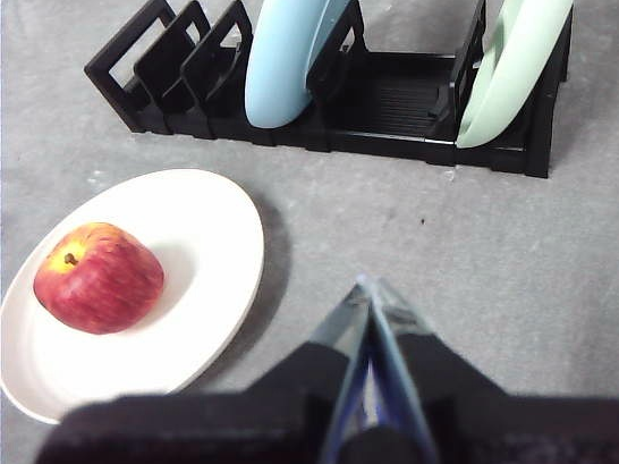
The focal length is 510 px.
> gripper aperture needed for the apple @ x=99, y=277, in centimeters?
7.4 cm
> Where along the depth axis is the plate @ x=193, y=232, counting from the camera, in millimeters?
411 mm
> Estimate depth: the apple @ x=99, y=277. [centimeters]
32.2 cm
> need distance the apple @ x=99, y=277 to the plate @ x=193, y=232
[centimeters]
9.5 cm
